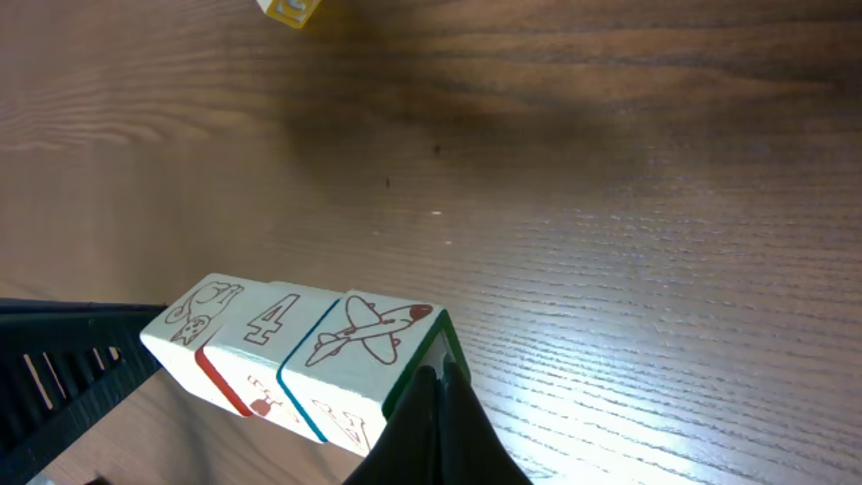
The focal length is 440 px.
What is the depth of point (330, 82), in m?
0.276
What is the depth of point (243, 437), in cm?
35.1
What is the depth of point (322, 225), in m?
0.287
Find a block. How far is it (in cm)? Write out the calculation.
Pixel: (381, 334)
Opposite edges: (306, 412), (442, 309)
Apparent size = √((442 - 306)² + (412 - 309)²) = 171 px
Actual size ≈ 4.1 cm
Distance from the camera = focal length · actual size / apparent size = 440 · 4.1 / 171 = 10.5 cm
